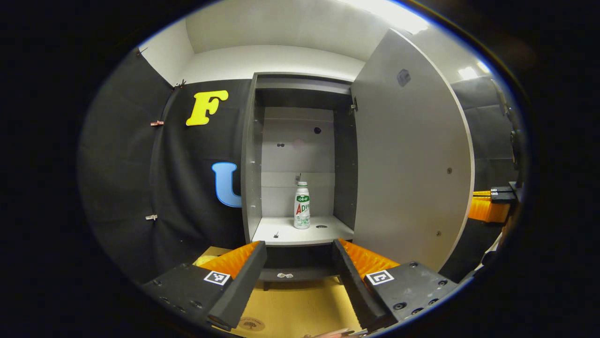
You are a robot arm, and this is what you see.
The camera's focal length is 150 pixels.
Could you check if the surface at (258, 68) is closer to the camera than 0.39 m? nope
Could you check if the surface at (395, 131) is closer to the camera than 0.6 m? yep
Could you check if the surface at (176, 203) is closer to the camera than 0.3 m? nope
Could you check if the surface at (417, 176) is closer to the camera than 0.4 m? yep
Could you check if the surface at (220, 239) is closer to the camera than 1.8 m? yep
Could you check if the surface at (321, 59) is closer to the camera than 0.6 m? nope
